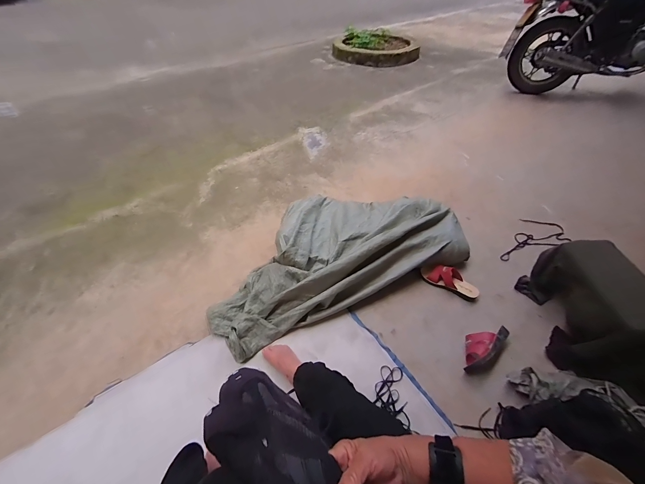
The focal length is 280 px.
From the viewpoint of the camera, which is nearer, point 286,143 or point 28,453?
point 28,453

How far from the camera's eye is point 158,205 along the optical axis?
1493 millimetres

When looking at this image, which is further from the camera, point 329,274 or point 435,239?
point 435,239

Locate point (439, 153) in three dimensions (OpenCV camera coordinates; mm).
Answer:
(735, -559, 1749)

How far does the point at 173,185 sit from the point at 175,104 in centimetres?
121.0

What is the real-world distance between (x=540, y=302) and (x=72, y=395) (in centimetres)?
170.3

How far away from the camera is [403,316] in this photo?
106.4 cm

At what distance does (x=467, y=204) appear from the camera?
1550 millimetres

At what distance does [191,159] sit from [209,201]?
22.05 inches

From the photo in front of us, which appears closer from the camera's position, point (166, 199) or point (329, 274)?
point (329, 274)

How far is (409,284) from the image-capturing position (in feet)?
3.779

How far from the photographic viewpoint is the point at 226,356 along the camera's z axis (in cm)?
95.4

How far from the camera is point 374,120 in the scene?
231.5cm

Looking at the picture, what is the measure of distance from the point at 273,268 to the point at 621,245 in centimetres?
222.5

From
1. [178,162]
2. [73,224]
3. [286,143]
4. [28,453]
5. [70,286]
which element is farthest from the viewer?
[286,143]

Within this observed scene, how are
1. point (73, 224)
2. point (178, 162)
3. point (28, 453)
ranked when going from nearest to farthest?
point (28, 453) → point (73, 224) → point (178, 162)

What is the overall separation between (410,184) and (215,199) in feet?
3.805

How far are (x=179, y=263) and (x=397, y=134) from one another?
6.056 feet

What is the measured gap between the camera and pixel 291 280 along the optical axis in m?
1.032

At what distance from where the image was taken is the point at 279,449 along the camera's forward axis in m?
0.316

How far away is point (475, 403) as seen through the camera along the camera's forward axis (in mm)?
874

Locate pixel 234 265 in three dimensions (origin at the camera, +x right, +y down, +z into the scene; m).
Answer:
(-0.378, 0.100, 1.192)

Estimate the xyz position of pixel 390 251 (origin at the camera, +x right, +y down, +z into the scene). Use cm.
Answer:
(26.0, 3.7, 106.7)
